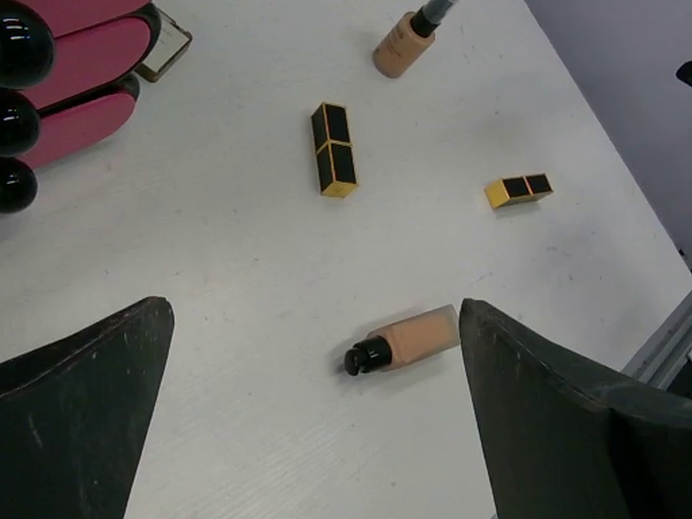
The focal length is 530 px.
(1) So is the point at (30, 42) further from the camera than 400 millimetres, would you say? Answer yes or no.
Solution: no
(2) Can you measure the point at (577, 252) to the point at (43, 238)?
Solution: 506 millimetres
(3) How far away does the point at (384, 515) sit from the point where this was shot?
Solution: 362 millimetres
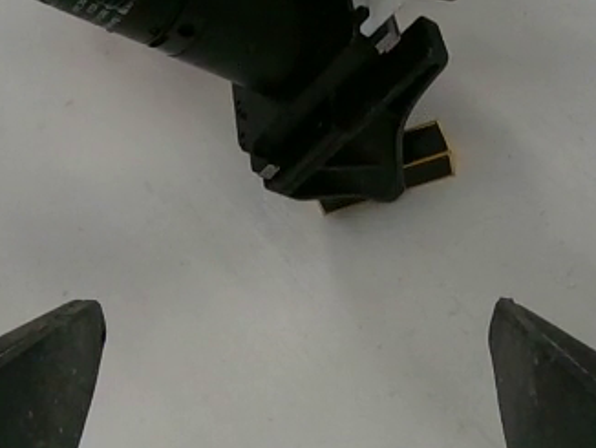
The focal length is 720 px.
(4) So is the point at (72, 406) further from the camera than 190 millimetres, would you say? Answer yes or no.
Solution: no
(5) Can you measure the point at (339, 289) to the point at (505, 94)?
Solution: 145 millimetres
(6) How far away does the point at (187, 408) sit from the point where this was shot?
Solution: 357 millimetres
